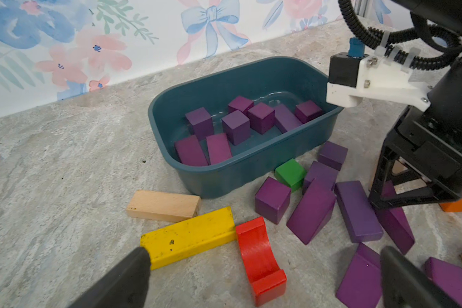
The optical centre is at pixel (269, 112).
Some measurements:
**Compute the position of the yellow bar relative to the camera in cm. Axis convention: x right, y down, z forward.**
(-6.4, 10.5, 23.4)

